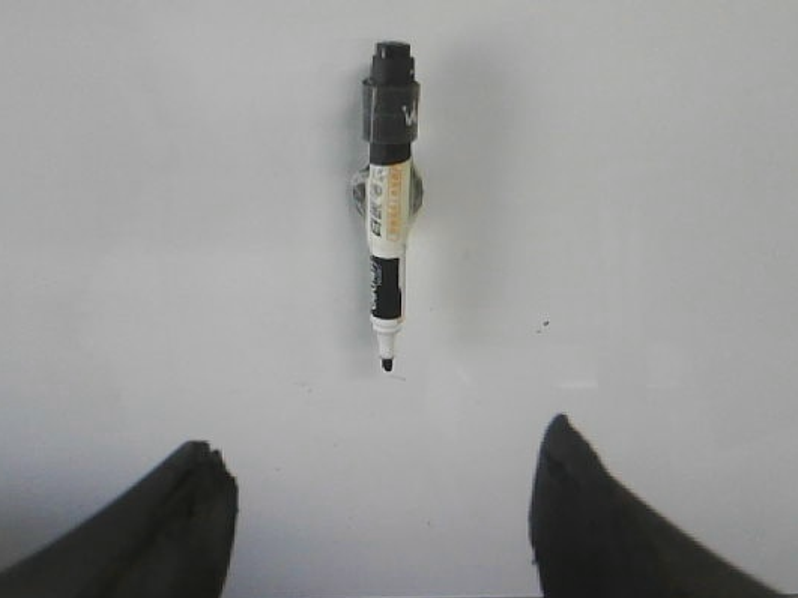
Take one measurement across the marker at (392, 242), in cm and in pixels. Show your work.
True size ≈ 13.2 cm
Edge pixels: (389, 42), (394, 356)
Size in the image = √((394 - 389)² + (356 - 42)²) = 314 px
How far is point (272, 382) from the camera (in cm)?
35.8
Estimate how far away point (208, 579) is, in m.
0.107
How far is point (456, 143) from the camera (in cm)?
30.2
